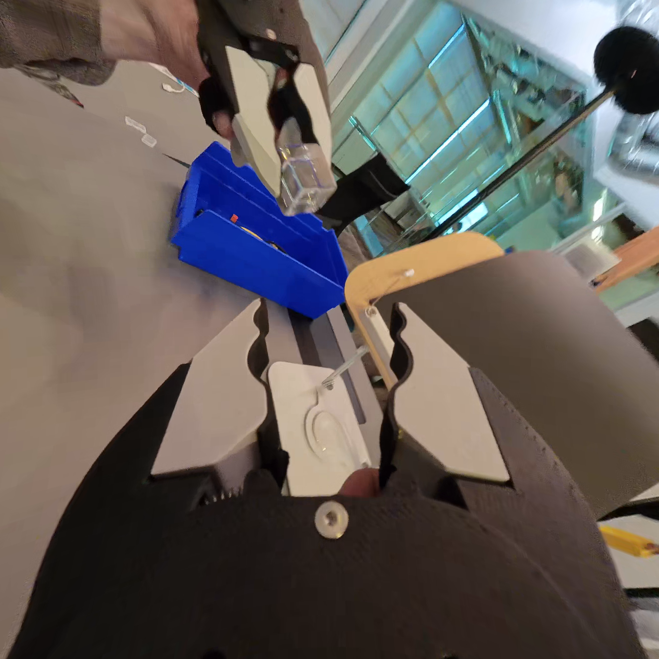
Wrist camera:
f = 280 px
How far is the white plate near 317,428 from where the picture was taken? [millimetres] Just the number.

391

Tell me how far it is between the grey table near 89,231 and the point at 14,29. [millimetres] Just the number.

164

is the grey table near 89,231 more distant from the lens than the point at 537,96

no

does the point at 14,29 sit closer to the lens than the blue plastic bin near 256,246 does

yes

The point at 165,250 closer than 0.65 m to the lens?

yes

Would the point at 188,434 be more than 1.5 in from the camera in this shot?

yes

